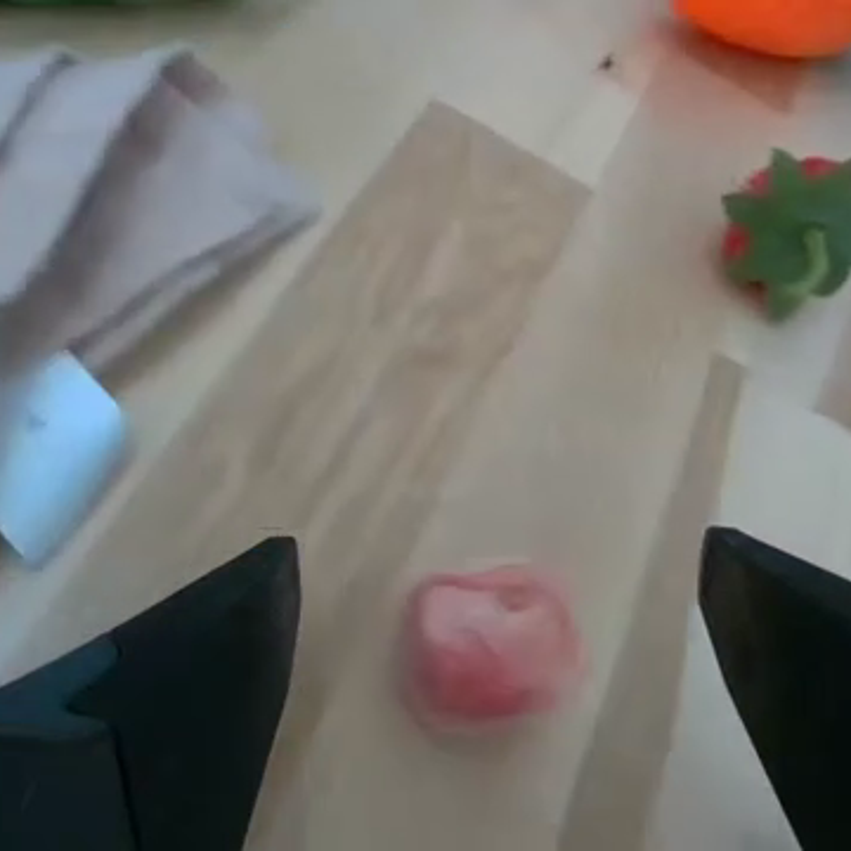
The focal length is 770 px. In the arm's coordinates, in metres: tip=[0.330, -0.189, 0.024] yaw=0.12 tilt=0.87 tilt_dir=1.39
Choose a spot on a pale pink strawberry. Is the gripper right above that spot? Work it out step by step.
Pale pink strawberry: pixel (490, 644)
Where the gripper would land: (467, 588)
Error right in the picture ≈ 0.002 m
Error up in the picture ≈ -0.009 m
Picture right, in the arm's axes = (cos(yaw), sin(yaw)) = (cos(0.12), sin(0.12)) = (0.993, 0.120)
Picture up, in the arm's axes = (-sin(yaw), cos(yaw)) = (-0.120, 0.993)
Move = error right × picture right + error up × picture up = 0.002 × (0.993, 0.120) + (-0.009) × (-0.120, 0.993) = (0.003, -0.009) m
Target = tip + move = (0.330, -0.189) + (0.003, -0.009) = (0.333, -0.198) m
Length of the move = √(0.003² + (-0.009)²) = 0.009 m
Lined up (within 0.02 m)? 0.009 < 0.02, so yes
